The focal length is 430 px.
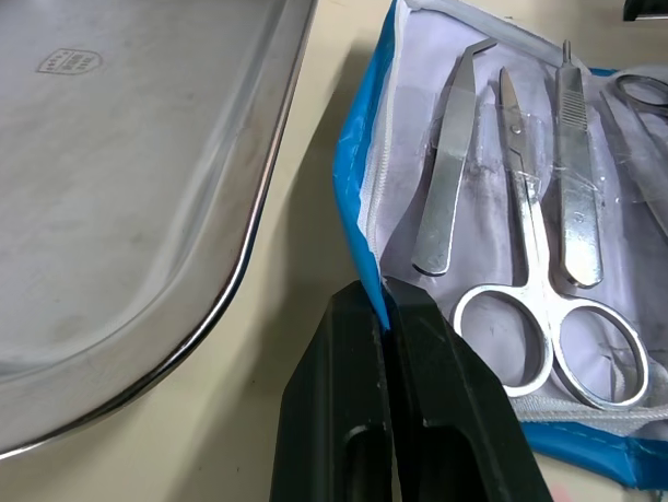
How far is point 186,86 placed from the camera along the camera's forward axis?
0.174 m

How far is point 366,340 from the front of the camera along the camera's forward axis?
7.0cm

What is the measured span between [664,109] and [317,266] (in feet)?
0.464

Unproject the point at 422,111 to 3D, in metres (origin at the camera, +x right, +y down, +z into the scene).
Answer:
(0.027, -0.043, 0.133)

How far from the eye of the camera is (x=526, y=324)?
101 millimetres

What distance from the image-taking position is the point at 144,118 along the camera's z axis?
16.0 centimetres

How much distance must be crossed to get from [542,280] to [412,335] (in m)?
0.053

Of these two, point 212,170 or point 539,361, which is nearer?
point 539,361

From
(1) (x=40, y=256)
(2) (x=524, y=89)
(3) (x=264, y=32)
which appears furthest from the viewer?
(3) (x=264, y=32)

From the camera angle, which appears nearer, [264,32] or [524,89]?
[524,89]

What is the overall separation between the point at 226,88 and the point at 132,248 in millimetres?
84

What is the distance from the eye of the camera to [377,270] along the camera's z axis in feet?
0.305

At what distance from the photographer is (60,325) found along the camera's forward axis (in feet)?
0.329

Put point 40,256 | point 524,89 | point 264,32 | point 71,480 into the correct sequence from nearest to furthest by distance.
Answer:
point 71,480, point 40,256, point 524,89, point 264,32

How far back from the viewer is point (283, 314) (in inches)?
4.23

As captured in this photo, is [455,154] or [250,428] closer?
[250,428]

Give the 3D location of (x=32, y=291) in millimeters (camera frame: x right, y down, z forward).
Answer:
(-75, 10, 106)

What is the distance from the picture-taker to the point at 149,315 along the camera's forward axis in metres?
0.094

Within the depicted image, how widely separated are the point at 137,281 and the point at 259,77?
0.101 metres

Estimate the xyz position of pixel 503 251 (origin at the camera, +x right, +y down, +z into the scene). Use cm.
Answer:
(4.3, 0.0, 11.0)

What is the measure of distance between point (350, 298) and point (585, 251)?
0.068 m

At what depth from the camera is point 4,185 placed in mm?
134

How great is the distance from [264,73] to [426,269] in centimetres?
11.6
